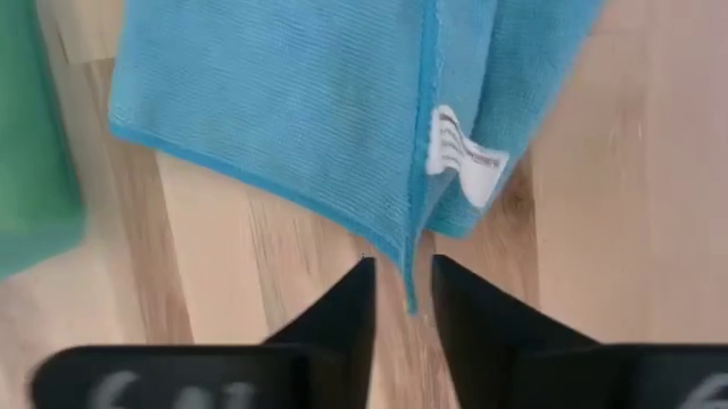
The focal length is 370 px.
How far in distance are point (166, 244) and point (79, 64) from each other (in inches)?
3.83

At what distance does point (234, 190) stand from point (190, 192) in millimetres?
24

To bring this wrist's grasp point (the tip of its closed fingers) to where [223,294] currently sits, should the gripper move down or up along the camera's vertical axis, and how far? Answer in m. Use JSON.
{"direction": "down", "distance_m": 0.025}

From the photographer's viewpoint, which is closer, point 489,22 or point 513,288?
point 489,22

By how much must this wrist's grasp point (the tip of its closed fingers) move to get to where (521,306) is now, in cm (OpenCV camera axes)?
(2.0, 0.0, -3.8)

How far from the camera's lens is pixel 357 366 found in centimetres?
6.6

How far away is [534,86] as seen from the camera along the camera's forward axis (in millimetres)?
142

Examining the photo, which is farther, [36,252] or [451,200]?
[36,252]

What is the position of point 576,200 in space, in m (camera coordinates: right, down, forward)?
(0.087, -0.003, 0.152)

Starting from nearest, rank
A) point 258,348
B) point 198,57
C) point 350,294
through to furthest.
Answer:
point 258,348 → point 350,294 → point 198,57

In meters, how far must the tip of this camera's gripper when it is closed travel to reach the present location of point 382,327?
0.076

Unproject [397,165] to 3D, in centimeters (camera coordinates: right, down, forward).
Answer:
(1.2, -1.8, 15.0)

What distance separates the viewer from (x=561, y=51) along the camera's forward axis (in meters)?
0.139

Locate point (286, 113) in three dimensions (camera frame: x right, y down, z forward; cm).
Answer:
(-3.5, -4.1, 15.9)

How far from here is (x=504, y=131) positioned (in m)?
0.145

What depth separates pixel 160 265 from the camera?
189mm

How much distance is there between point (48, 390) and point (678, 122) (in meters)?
0.193

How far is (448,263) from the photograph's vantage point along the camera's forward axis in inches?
3.89

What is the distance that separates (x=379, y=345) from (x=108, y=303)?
0.489 ft

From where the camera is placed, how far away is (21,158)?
0.164 m

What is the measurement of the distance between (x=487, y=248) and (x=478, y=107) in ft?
0.198

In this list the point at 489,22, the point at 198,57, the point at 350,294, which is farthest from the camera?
the point at 198,57

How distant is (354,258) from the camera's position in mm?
172

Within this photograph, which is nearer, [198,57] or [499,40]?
[499,40]

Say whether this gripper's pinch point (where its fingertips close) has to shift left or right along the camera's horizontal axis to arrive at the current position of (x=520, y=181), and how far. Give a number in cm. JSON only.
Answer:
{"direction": "right", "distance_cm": 5.4}

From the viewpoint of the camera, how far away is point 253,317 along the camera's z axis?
0.186m

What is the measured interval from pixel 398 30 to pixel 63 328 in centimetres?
24.0
